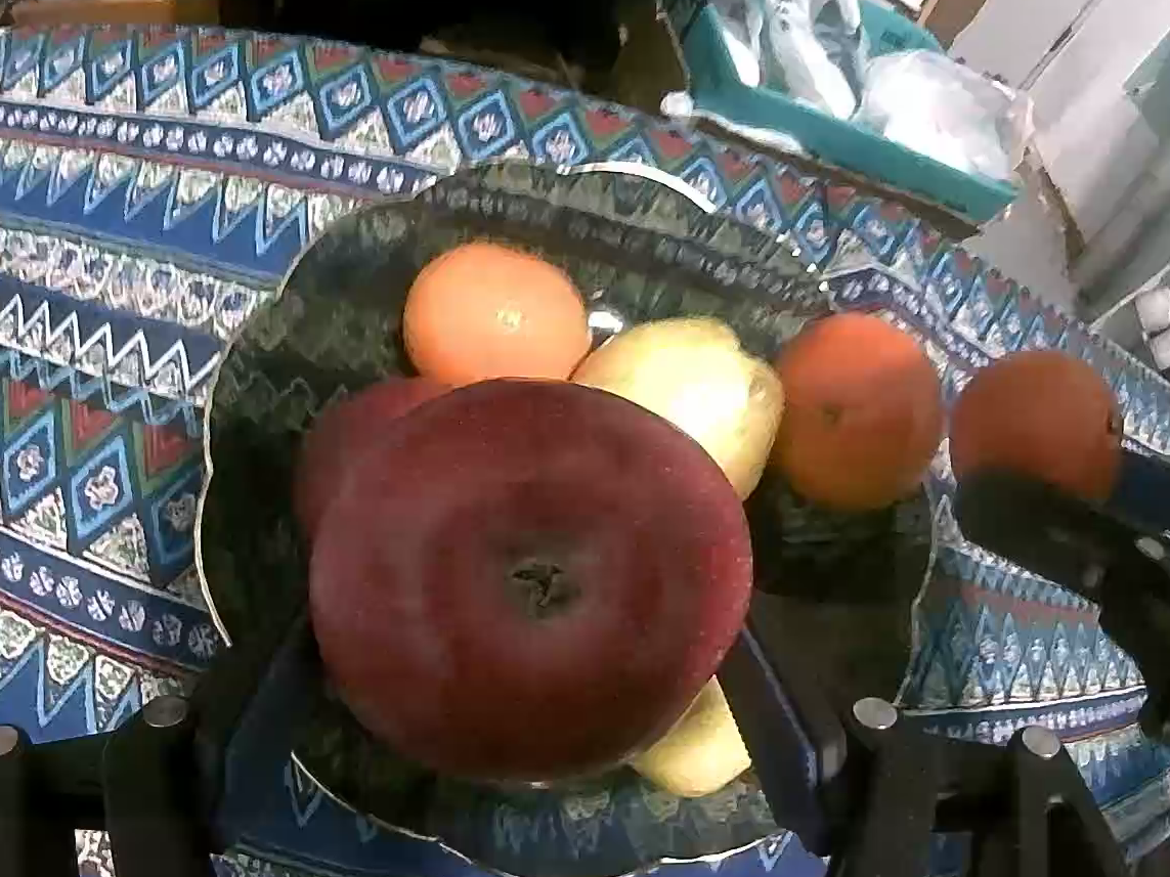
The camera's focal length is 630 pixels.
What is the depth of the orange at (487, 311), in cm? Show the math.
Actual size ≈ 6.0 cm
Edge pixels: (403, 317), (584, 306)
Size in pixels = √((584 − 403)² + (317 − 306)²) = 181 px
Distance = focal length × actual size / size in pixels = 630 × 6.0 / 181 = 20.9 cm
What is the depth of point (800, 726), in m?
0.071
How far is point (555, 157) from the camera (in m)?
0.281
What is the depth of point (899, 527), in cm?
19.4
